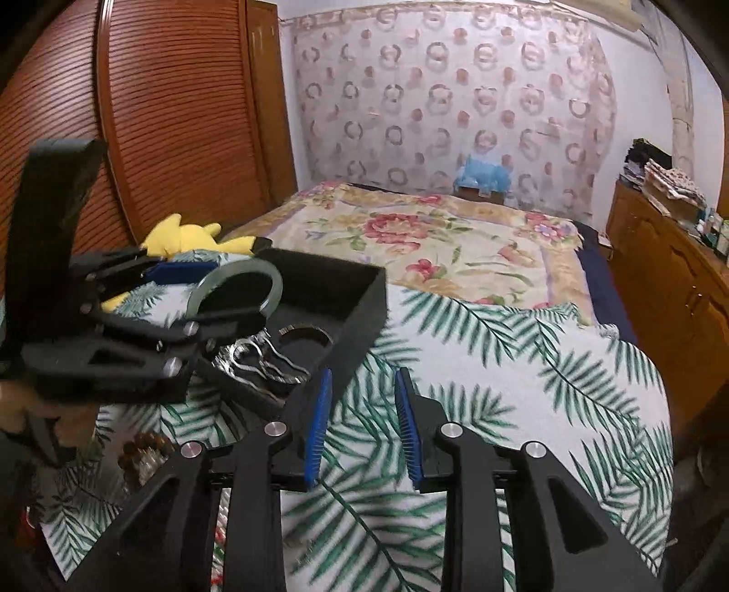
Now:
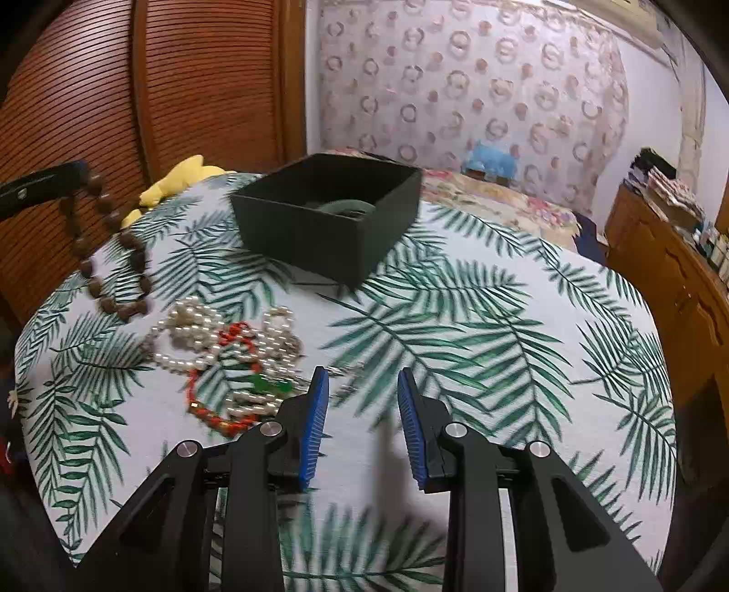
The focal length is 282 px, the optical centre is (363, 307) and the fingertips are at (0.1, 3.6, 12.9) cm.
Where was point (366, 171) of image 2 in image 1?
[333, 278]
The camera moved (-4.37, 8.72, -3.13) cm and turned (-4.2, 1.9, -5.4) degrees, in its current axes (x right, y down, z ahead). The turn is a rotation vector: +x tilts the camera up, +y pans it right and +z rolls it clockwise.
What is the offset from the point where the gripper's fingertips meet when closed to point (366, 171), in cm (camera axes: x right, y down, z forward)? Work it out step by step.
Same point in image 1: (333, 278)
Lens distortion: too large to triangulate
Depth by eye ~ 26.3 cm
Right of the camera ~ 0.3 cm
Down from the camera ~ -13.8 cm
From the fingertips = (right, down, depth) - fingertips = (0.3, -13.8, 26.3) - (0.1, 3.6, 12.9) = (0.2, -17.4, 13.4) cm
Would the fingertips close on that exact spot? no
